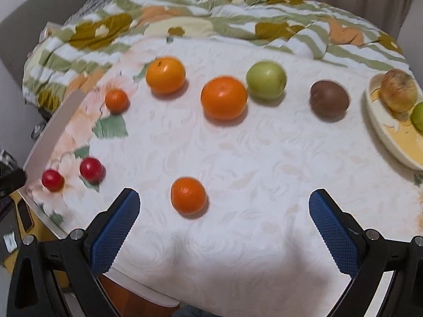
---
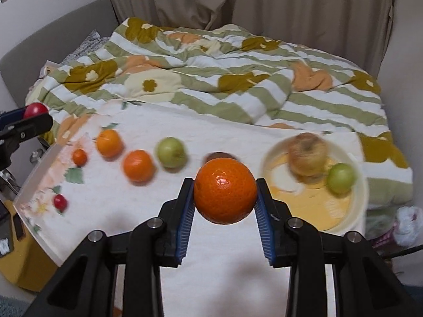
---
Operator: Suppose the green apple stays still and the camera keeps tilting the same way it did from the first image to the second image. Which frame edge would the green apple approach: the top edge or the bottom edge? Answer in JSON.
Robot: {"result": "the bottom edge"}
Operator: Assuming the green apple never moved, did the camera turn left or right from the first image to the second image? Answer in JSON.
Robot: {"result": "right"}
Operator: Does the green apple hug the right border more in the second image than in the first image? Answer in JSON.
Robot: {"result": "no"}
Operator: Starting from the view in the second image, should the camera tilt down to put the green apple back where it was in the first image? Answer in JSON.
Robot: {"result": "yes"}
